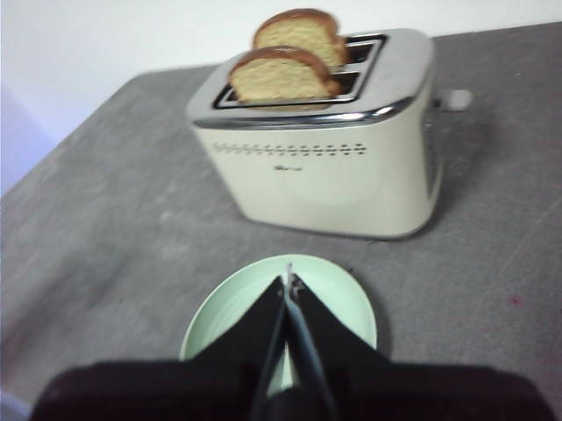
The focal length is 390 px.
Query: From this vantage point, how far off is the plate (cm)? Roughly is fine. Format: JSON
Result: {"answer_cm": 42}
Query: What is the length of the bread at its widest or tallest, whichever is longer (cm)? Roughly is fine. Format: JSON
Result: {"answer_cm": 10}
Query: Distance of the bread from the lens (cm)? Roughly is fine. Format: JSON
Result: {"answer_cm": 37}
Query: The plate at (338,294) is how far from the bread at (281,78) (cm)? Roughly is fine. Format: JSON
Result: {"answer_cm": 22}
